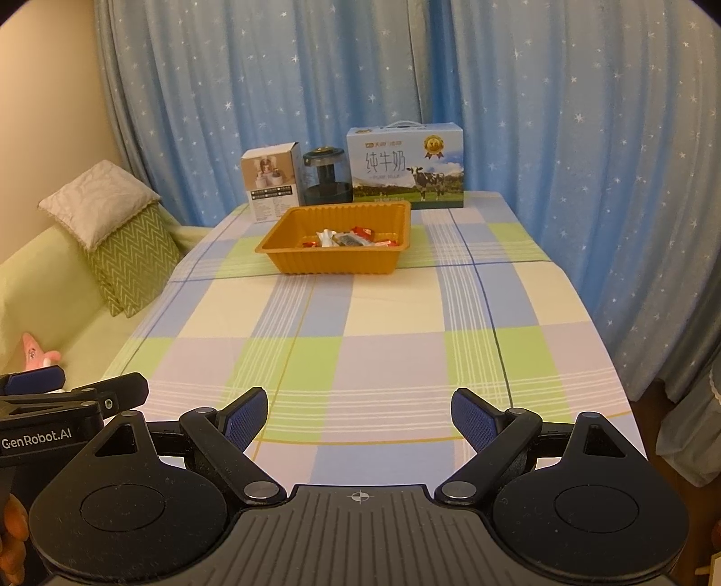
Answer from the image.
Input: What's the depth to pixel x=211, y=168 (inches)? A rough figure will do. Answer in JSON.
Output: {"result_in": 50}
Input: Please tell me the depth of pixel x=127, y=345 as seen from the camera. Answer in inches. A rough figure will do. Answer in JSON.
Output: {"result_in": 20}
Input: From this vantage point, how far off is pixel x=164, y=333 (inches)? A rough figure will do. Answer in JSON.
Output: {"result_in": 21}
